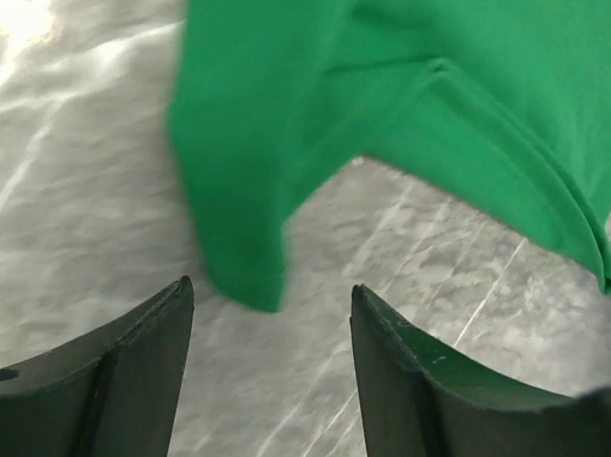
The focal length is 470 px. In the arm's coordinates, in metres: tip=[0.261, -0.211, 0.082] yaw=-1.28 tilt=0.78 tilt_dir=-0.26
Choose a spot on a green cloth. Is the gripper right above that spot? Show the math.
Green cloth: at (481, 70)
Going straight down, the gripper lands at: (213, 249)
Offset right in the picture ≈ 0.138 m
Offset up in the picture ≈ 0.080 m
Picture right, in the arm's axes = (cos(yaw), sin(yaw)) = (cos(-1.28), sin(-1.28)) = (0.287, -0.958)
Picture up, in the arm's axes = (-sin(yaw), cos(yaw)) = (0.958, 0.287)
Move = offset right × picture right + offset up × picture up = 0.138 × (0.287, -0.958) + 0.080 × (0.958, 0.287) = (0.116, -0.109) m
Target = tip + move = (0.261, -0.211) + (0.116, -0.109) = (0.377, -0.320) m
Length of the move = √(0.116² + (-0.109)²) = 0.159 m
Lined up (within 0.02 m)? 0.159 ≥ 0.02, so no
